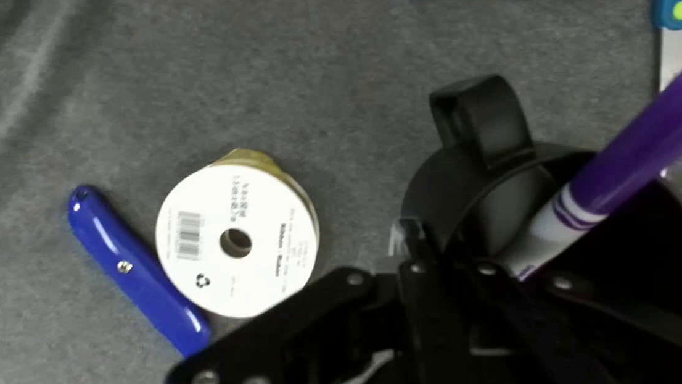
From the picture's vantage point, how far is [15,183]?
1.001ft

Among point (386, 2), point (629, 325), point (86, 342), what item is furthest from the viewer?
point (86, 342)

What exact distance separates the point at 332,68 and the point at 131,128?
0.444 feet

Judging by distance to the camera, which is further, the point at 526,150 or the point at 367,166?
the point at 367,166

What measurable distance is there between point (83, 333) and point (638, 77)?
1.348 feet

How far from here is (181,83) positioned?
11.34 inches

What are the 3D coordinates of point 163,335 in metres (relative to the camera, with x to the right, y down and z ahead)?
(-0.128, 0.103, 0.325)

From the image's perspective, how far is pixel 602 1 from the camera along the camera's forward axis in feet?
0.888

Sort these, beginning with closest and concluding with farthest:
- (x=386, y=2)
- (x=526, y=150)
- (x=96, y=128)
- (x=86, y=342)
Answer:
(x=526, y=150)
(x=386, y=2)
(x=96, y=128)
(x=86, y=342)

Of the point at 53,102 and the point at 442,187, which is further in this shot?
the point at 53,102

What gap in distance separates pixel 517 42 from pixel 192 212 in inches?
8.87

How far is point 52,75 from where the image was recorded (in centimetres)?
28.9

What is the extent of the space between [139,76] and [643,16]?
0.310 m

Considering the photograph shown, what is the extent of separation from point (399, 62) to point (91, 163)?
21.0 centimetres

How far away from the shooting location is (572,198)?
5.13 inches

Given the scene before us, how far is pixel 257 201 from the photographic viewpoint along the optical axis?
0.279m

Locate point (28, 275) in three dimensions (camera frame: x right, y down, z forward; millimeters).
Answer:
(-219, 59, 319)

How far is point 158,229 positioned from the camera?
0.286 m

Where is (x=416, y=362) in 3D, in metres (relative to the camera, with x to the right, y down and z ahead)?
(0.014, 0.031, 0.082)

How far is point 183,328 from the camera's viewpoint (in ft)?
1.015

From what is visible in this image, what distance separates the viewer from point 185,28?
281mm
